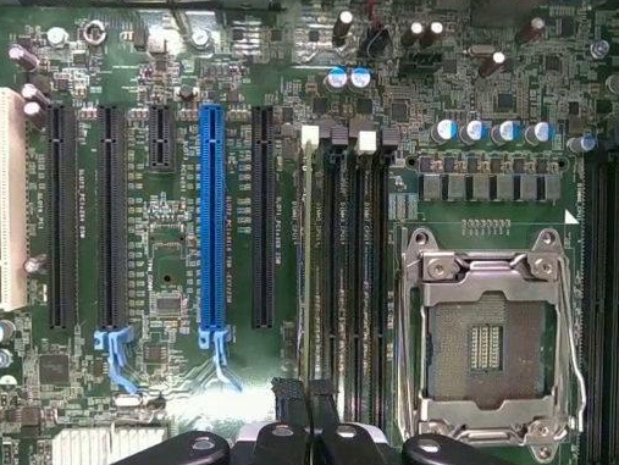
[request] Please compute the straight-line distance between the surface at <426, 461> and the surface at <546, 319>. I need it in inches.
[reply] 5.6 in
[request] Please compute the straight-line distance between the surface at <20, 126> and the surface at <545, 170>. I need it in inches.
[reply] 8.6 in
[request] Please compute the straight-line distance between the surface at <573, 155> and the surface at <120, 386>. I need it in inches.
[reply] 8.6 in
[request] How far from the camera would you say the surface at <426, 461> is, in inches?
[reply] 3.7 in
